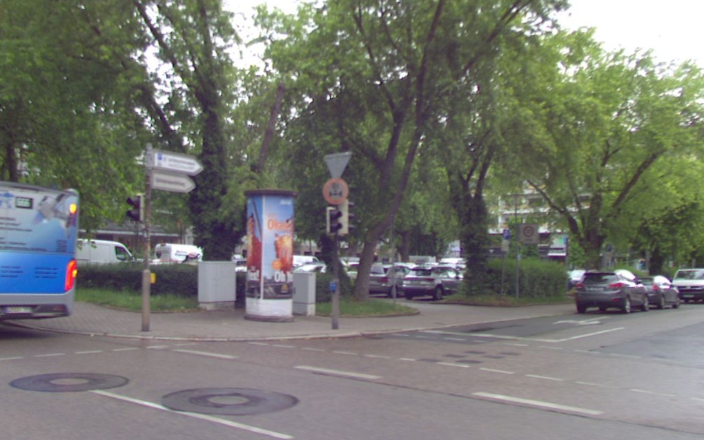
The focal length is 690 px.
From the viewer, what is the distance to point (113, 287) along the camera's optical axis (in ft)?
77.1

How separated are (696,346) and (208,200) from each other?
521 inches

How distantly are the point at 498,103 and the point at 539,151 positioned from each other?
8.56 metres

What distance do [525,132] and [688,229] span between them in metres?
36.1

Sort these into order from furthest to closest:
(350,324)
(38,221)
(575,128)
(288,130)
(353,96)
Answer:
1. (575,128)
2. (288,130)
3. (353,96)
4. (350,324)
5. (38,221)

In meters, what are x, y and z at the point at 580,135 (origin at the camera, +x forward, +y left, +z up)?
(27.74, -8.73, 3.18)

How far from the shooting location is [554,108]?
27.2 metres

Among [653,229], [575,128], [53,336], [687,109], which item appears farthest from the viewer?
[653,229]

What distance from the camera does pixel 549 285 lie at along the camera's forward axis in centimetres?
3447

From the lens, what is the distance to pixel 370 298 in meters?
23.9

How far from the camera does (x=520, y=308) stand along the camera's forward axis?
29.1 metres

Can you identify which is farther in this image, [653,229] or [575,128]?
[653,229]

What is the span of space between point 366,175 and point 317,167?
2.00 m

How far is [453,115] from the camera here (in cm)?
2209

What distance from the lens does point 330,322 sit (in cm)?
1838

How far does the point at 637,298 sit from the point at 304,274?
1363 centimetres

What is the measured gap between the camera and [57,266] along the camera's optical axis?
40.0 ft

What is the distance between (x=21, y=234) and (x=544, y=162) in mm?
23023

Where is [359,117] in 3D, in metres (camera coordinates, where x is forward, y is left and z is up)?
(23.47, -0.21, 3.36)

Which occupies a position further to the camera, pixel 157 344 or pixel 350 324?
pixel 350 324

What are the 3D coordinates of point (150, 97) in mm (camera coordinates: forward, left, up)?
(18886, 5649, 3344)

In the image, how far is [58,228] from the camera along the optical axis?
12280mm

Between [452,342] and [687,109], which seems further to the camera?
[687,109]
